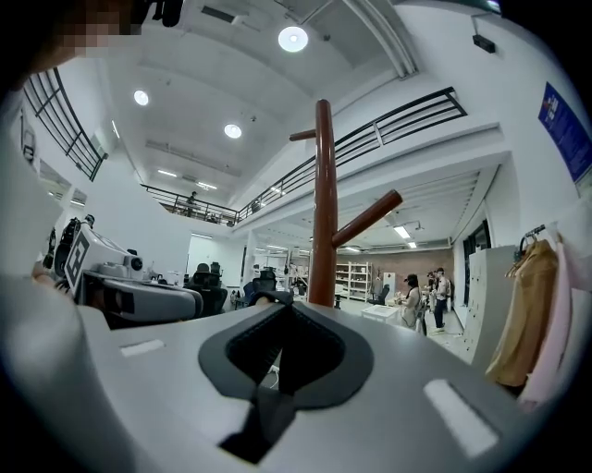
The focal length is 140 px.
1. Okay, point x=309, y=210 versus point x=206, y=272: which one's closer to the camera?
A) point x=206, y=272
B) point x=309, y=210
A) point x=206, y=272
2. please estimate depth for point x=370, y=261
A) 1528 centimeters
B) 2569 centimeters
C) 909 centimeters
D) 541 centimeters
D) 541 centimeters
3. how about point x=354, y=120, is it farther than 170 centimeters from the camera
A) Yes
B) No
A) Yes
4. What's the range from the camera to point x=410, y=195?
A) 207 centimeters
B) 126 centimeters
A) 207 centimeters
5. How long would a straight line from point x=269, y=225 to point x=370, y=261 be?
A) 1287 centimeters
B) 752 centimeters
C) 256 centimeters
D) 439 centimeters
D) 439 centimeters
6. Which is farther from the spot the photo was taken from, point x=270, y=243 or point x=269, y=225?
A) point x=269, y=225
B) point x=270, y=243
B) point x=270, y=243
7. Any idea how far point x=410, y=195 is from point x=354, y=120?
A) 50 centimeters
B) 184 centimeters
C) 96 centimeters
B) 184 centimeters
